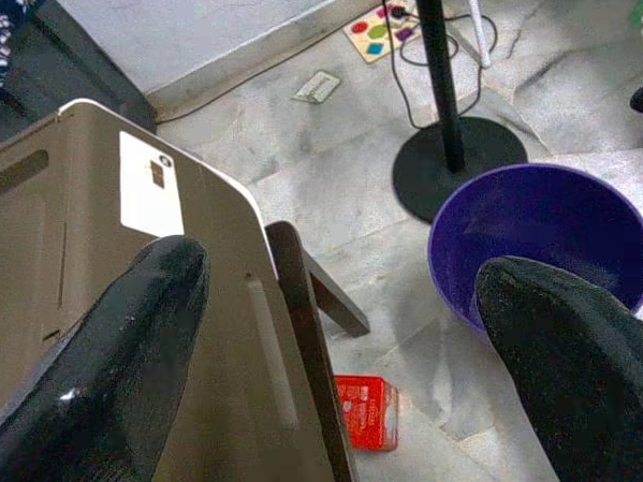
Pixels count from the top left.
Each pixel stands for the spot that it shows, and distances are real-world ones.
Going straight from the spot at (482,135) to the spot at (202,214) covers 78.7cm.
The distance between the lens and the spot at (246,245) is 41.0cm.
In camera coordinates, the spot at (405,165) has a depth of 100.7cm.
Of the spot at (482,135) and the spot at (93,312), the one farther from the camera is the spot at (482,135).
